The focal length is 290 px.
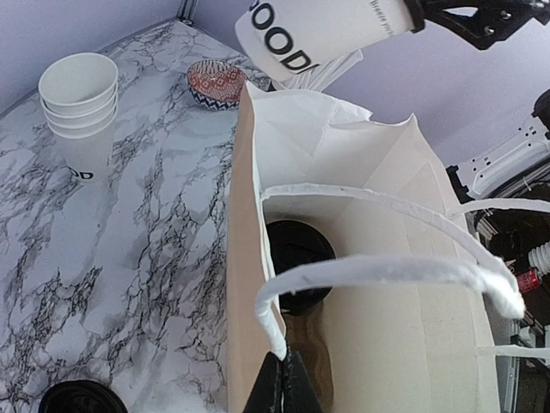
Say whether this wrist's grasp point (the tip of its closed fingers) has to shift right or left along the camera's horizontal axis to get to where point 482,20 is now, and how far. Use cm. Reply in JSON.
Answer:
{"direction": "right", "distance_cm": 13.7}

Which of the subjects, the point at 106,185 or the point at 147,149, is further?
the point at 147,149

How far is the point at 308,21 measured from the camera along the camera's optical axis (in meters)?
0.15

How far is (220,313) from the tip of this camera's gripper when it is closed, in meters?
0.27

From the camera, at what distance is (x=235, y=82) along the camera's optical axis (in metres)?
0.50

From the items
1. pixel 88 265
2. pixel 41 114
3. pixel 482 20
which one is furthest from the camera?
pixel 41 114

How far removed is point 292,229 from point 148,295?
190mm

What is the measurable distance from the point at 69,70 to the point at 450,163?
84.1cm

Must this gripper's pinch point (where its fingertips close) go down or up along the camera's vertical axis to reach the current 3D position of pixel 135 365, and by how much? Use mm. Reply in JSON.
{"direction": "down", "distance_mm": 118}

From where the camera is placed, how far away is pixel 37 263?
26.3 cm

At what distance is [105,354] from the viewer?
257mm

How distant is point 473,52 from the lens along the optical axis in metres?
0.48

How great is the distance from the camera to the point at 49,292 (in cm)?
25.7

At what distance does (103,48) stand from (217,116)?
12.20 inches

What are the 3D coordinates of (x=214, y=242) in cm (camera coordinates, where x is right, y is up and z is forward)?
(-8.8, -4.0, 38.0)

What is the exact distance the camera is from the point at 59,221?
11.73 inches

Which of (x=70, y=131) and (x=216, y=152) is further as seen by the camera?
(x=216, y=152)

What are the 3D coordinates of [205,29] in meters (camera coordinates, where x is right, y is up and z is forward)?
(-0.205, 0.502, 0.673)

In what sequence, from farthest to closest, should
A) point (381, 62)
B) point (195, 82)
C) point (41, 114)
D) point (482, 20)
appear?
1. point (381, 62)
2. point (195, 82)
3. point (41, 114)
4. point (482, 20)

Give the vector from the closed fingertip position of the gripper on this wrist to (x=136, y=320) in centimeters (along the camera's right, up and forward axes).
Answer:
(-16.7, -7.1, 19.8)

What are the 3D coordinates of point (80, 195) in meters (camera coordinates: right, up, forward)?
(-0.268, 0.022, 0.325)

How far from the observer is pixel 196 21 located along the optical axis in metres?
0.66

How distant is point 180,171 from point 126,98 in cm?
18.2

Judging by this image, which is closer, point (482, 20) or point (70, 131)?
point (482, 20)

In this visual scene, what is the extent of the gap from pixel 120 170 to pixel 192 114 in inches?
6.56

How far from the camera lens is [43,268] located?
10.40 inches

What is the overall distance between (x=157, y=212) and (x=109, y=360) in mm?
198
